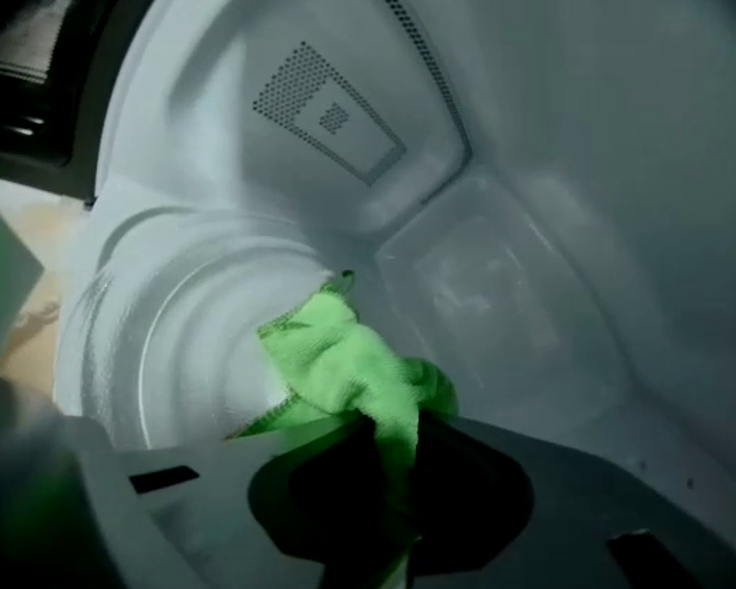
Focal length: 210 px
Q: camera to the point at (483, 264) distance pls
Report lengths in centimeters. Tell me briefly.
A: Along the camera's viewing axis, the point at (483, 264) is 19.7 cm out.
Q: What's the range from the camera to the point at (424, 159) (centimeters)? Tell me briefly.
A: The distance between the lens and the point at (424, 159) is 18.7 cm.
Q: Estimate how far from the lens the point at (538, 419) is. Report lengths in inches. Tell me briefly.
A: The estimated depth of the point at (538, 419) from the camera is 6.2 in.
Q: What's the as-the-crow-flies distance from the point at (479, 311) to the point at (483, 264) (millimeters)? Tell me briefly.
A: Between the point at (479, 311) and the point at (483, 264), the distance is 48 mm.
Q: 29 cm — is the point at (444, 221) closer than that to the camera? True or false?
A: true
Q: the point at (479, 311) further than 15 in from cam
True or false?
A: false
